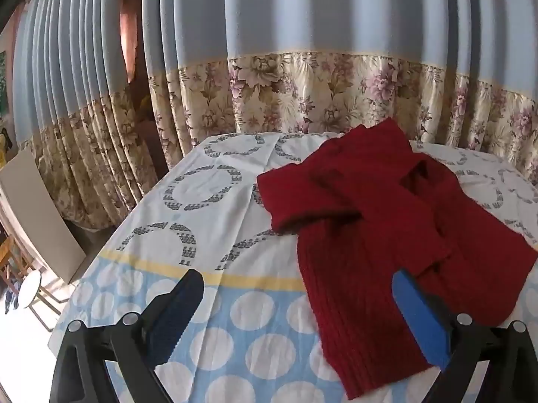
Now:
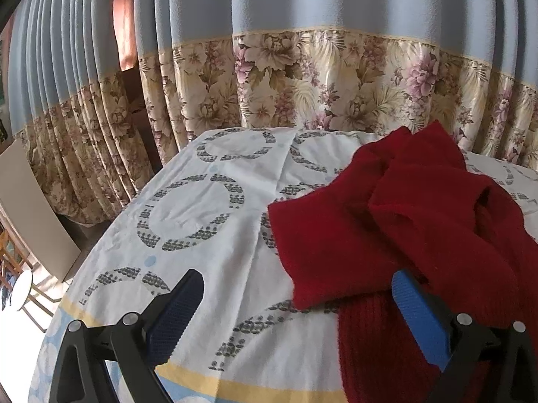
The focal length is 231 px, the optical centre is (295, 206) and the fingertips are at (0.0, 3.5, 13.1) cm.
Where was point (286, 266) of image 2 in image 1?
[267, 207]
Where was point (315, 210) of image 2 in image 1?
[286, 175]
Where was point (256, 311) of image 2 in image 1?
[248, 237]
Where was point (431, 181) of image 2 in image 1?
[372, 158]
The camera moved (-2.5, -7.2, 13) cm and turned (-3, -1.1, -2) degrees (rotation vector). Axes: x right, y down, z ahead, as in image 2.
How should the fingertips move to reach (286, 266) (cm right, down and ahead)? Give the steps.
Same point in image 1: (267, 207)
Lens distortion: small
Without the rotation = (267, 207) rotated by (3, 1.1, 2) degrees = (272, 194)
Parallax in y = 194 - 266 = -72 px
Pixels from centre = 194 - 206 = -12 px
Depth = (focal length × move down - pixels from centre × move ahead) / parallax = (231 × (-7.2) - (-12) × 13) / (-72) = (-1663.2 - (-156)) / (-72) = -1507.2 / (-72) = 20.9 cm
Right of the camera = (x - centre x) × depth / focal length = (286 - 295) × 20.9 / 231 = -0.8 cm
Down from the camera = (y - centre y) × depth / focal length = (266 - 206) × 20.9 / 231 = 5.4 cm
Offset = (right, down, depth) - fingertips = (-0.8, 5.4, 20.9) - (0.0, 3.5, 13.1) = (-0.8, 1.9, 7.8) cm
Would the fingertips close on that exact spot? no
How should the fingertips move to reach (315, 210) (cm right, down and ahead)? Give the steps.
Same point in image 1: (286, 175)
Lens distortion: small
Without the rotation = (286, 175) rotated by (3, 1.1, 2) degrees = (292, 162)
Parallax in y = 162 - 210 = -48 px
Pixels from centre = 162 - 206 = -44 px
Depth = (focal length × move down - pixels from centre × move ahead) / parallax = (231 × (-7.2) - (-44) × 13) / (-48) = (-1663.2 - (-572)) / (-48) = -1091.2 / (-48) = 22.7 cm
Right of the camera = (x - centre x) × depth / focal length = (315 - 295) × 22.7 / 231 = 2.0 cm
Down from the camera = (y - centre y) × depth / focal length = (210 - 206) × 22.7 / 231 = 0.4 cm
Offset = (right, down, depth) - fingertips = (2.0, 0.4, 22.7) - (0.0, 3.5, 13.1) = (2.0, -3.1, 9.6) cm
Would the fingertips close on that exact spot? no
